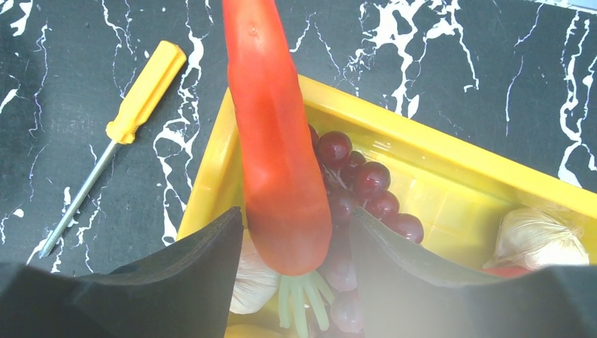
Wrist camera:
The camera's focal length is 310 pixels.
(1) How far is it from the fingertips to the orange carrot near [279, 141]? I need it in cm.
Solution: ~4.7 cm
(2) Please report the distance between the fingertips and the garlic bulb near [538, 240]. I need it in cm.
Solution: ~14.4 cm
